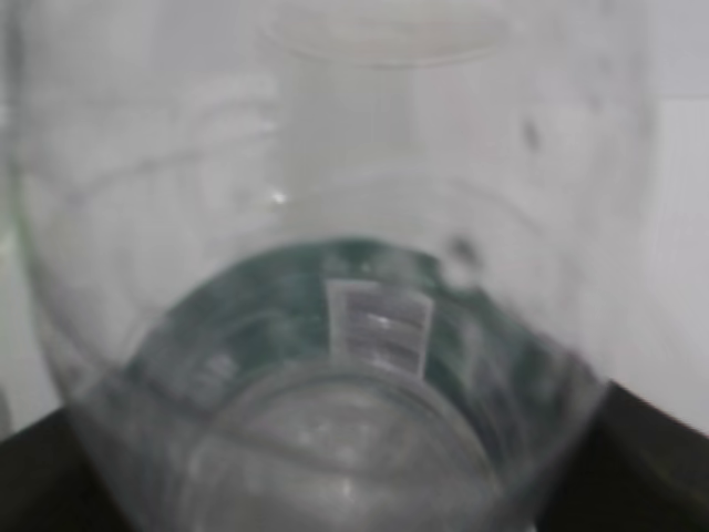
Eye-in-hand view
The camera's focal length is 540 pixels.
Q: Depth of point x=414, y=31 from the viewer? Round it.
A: 33cm
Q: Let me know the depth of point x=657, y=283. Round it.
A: 18cm
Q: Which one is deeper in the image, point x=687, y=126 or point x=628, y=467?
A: point x=687, y=126
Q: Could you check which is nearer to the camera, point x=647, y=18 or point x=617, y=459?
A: point x=617, y=459
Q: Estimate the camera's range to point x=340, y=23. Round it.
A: 32cm
